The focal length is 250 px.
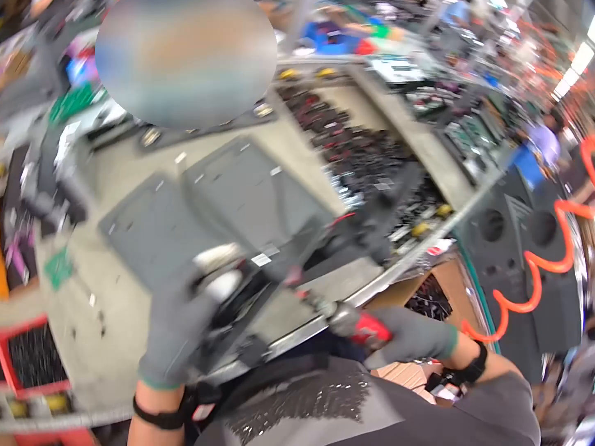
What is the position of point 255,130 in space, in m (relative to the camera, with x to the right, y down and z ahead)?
(-0.081, -0.184, 0.475)

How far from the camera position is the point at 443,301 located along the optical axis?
798 mm

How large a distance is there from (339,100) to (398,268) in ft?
1.717

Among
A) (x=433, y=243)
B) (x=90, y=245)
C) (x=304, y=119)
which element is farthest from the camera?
(x=304, y=119)

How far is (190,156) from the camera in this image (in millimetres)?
409

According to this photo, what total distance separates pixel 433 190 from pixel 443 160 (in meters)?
0.101

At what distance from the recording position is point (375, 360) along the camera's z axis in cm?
26.3

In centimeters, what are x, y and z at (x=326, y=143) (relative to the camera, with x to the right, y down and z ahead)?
(7.9, -20.9, 64.0)

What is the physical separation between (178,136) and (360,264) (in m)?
0.425

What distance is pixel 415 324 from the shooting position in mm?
275

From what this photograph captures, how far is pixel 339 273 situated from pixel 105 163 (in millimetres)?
484

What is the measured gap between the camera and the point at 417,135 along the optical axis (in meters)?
0.675

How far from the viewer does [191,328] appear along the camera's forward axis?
20.1 centimetres

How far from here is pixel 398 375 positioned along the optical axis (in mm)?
600

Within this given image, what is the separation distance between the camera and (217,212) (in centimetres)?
38.5

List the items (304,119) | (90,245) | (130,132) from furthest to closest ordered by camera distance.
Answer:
(304,119), (130,132), (90,245)

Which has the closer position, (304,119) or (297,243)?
(297,243)

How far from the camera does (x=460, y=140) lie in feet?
2.296

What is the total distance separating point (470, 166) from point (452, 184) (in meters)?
0.170

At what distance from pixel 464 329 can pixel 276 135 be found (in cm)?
88.9

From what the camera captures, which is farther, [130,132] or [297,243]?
[130,132]

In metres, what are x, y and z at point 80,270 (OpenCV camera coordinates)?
(-0.339, 0.077, 0.283)

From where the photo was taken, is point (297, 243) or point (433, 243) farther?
point (433, 243)
